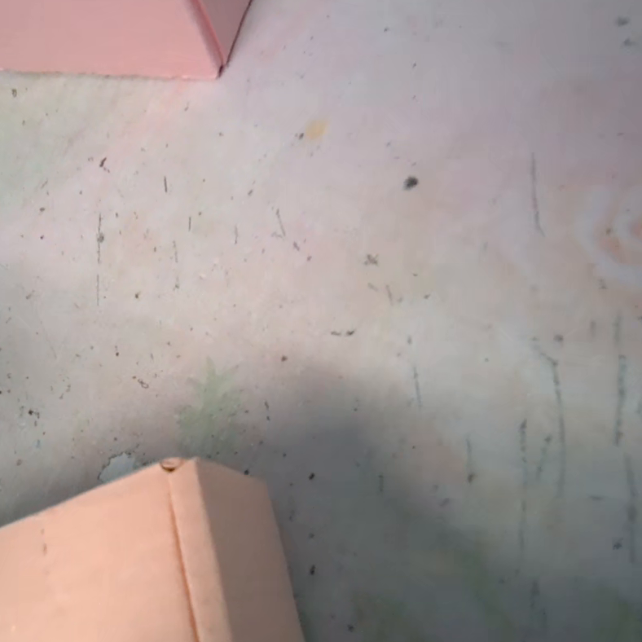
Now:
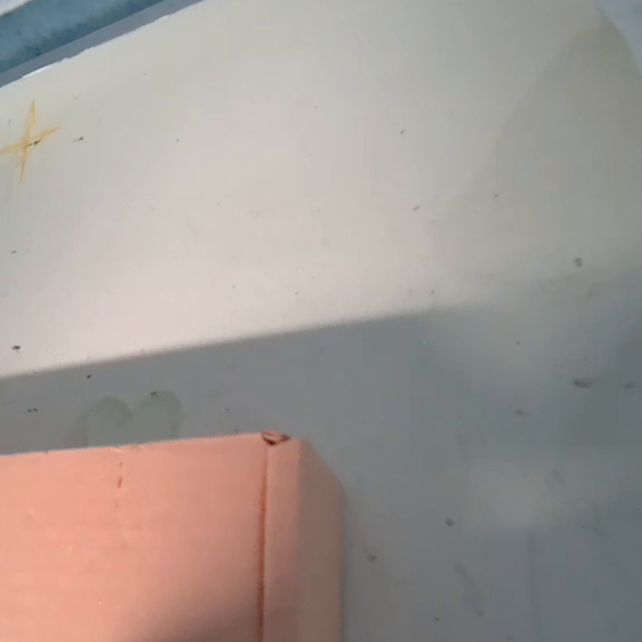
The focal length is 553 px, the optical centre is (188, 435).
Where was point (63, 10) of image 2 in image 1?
out of view
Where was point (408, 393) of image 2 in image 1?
out of view
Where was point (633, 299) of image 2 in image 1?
out of view
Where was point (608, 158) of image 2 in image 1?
out of view
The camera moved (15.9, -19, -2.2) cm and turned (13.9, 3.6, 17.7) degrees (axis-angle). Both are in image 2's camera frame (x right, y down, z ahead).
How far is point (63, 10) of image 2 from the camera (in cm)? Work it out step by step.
Match in image 1: out of view, so can't triangulate
Depth ≈ 25.0 cm
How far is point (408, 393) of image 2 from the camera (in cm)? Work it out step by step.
Match in image 1: out of view, so can't triangulate
Depth ≈ 13.2 cm
